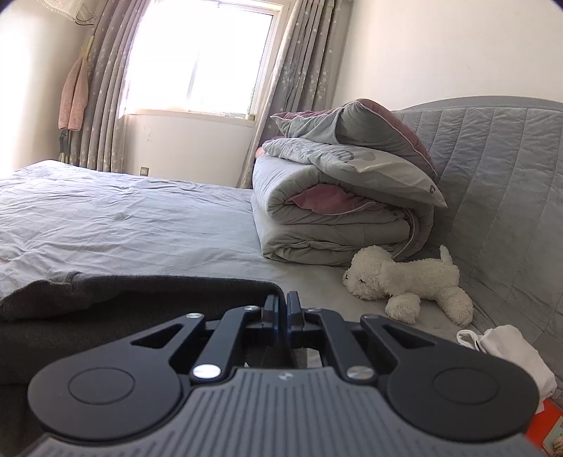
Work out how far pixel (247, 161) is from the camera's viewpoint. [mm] 2251 mm
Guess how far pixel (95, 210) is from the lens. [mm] 712 mm
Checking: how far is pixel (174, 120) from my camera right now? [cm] 213.7 cm
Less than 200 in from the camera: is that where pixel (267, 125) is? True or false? True
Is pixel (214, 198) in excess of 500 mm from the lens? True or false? True
